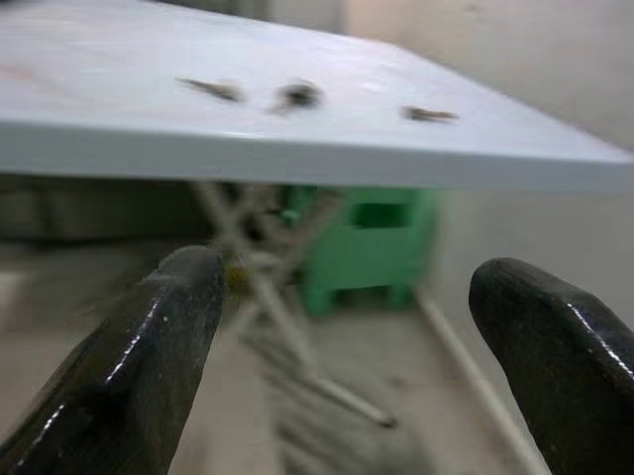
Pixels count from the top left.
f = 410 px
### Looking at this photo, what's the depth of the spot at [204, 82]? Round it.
roughly 17in

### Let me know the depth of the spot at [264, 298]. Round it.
roughly 30in

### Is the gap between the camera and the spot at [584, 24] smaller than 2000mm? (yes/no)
yes

